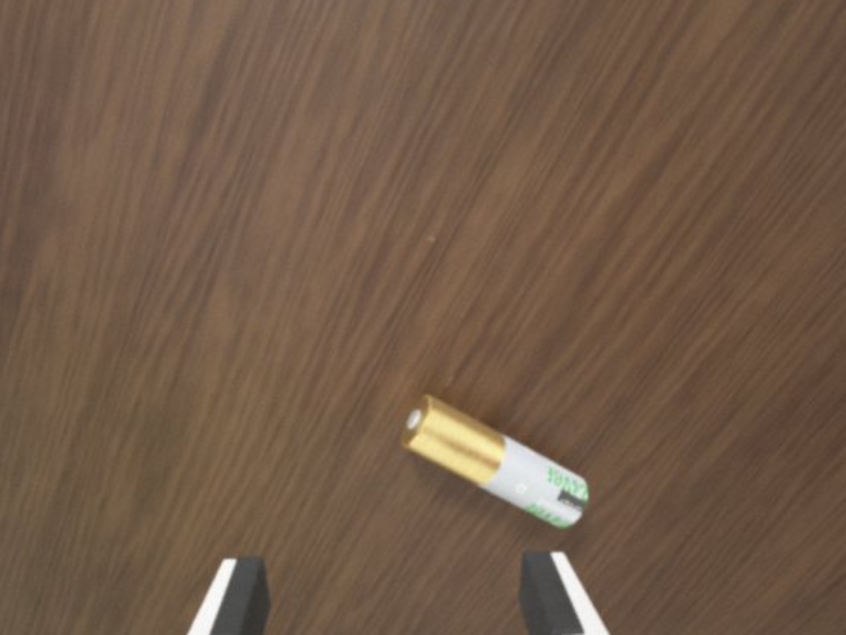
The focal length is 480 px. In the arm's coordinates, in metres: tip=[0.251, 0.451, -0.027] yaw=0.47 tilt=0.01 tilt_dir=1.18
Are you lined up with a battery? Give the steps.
Battery: at (493, 462)
Where the gripper would land: (388, 450)
Error right in the image ~ 0.037 m
Error up in the image ~ 0.007 m (measured in the arm's xy plane; from this camera angle, the point appears below the landing spot)
Image right, in the arm's axes = (cos(yaw), sin(yaw)) = (cos(0.47), sin(0.47)) = (0.892, 0.453)
Image up, in the arm's axes = (-sin(yaw), cos(yaw)) = (-0.453, 0.892)
Move = error right * image right + error up * image up = 0.037 * (0.892, 0.453) + 0.007 * (-0.453, 0.892) = (0.030, 0.023) m
New position = tip + move = (0.251, 0.451) + (0.030, 0.023) = (0.281, 0.474) m
Length of the move = sqrt(0.030**2 + 0.023**2) = 0.038 m
Lined up (within 0.02 m)? 0.038 >= 0.02, so no
